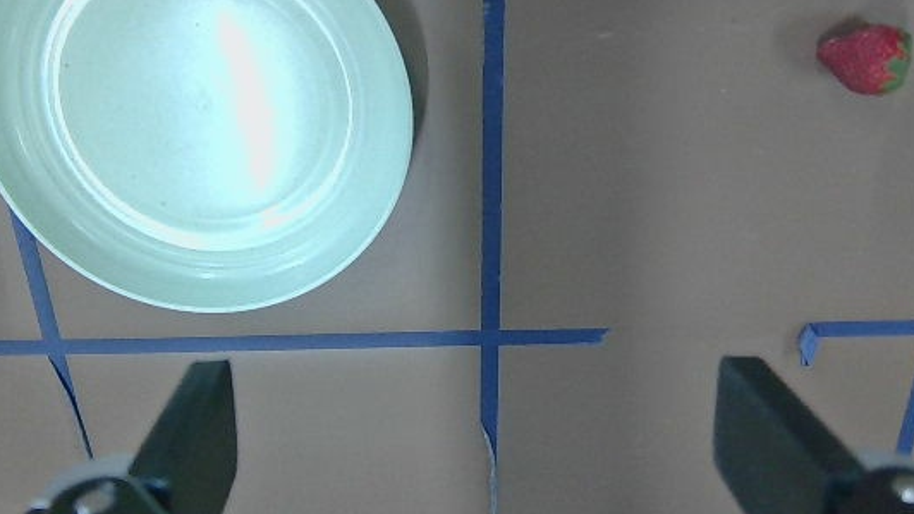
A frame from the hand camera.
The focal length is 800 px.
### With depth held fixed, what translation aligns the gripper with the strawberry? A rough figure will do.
right 18 centimetres; up 5 centimetres

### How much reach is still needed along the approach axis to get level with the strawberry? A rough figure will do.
20 centimetres

